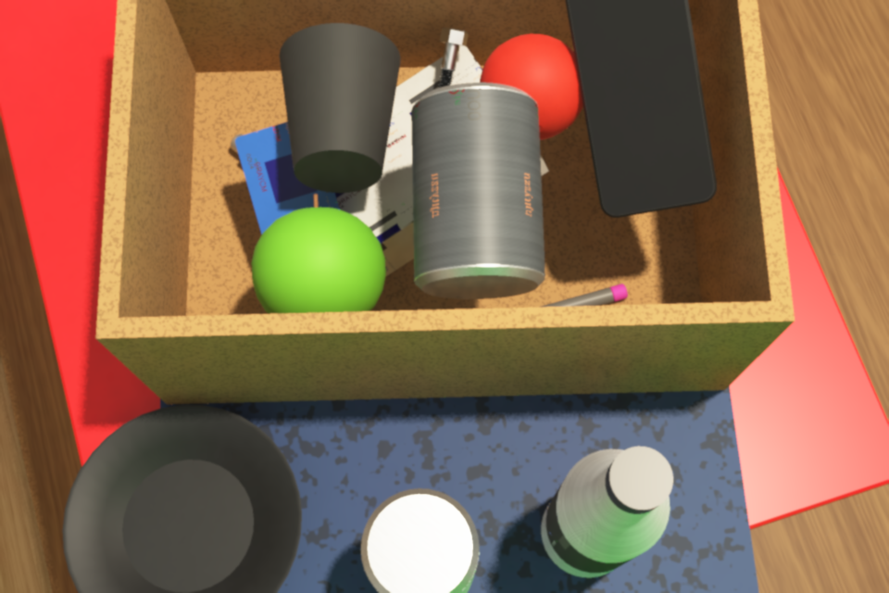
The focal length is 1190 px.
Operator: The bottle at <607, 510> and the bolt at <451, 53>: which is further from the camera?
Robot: the bolt
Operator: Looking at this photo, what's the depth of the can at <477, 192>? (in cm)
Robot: 64.6 centimeters
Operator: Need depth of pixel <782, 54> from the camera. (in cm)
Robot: 159.7 centimeters
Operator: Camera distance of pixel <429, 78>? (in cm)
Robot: 80.5 centimeters
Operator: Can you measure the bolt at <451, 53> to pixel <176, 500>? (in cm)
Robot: 34.5 centimeters
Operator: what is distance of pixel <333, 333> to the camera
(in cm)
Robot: 64.7 centimeters
